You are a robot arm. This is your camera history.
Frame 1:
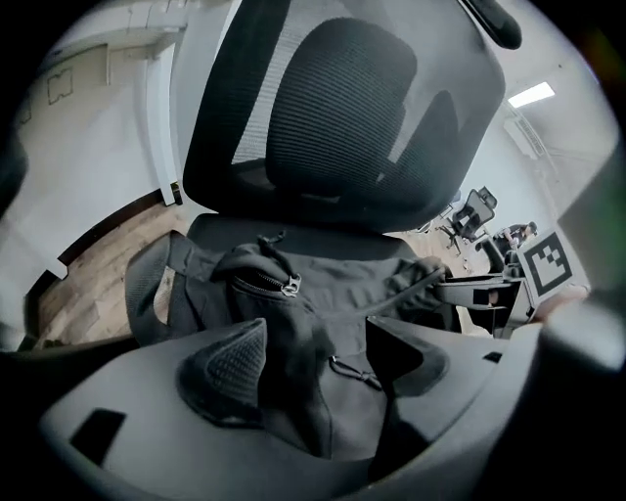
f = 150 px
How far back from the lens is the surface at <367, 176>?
18.1 cm

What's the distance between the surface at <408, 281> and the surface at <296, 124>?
27.2 cm

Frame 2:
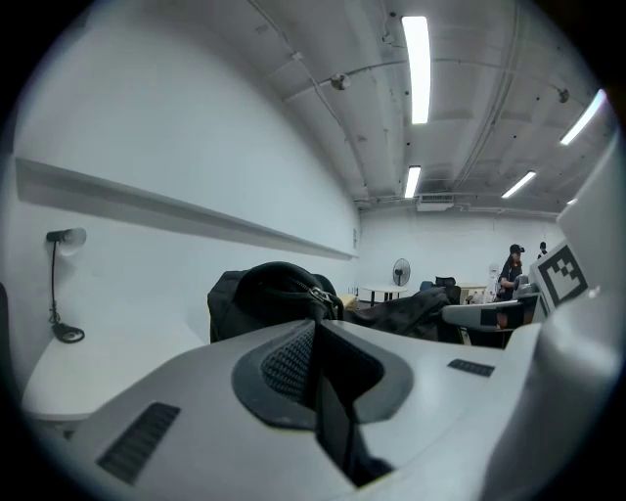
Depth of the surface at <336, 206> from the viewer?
270.0 cm

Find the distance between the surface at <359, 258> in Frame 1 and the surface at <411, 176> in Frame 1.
16.6 cm

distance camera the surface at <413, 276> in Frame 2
364.2 cm

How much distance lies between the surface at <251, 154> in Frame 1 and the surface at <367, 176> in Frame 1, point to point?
14.6 cm

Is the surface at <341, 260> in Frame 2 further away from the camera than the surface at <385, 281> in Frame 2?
no

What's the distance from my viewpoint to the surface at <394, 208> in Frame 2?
405.3 cm

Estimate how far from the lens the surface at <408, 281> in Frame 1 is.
22.4 cm

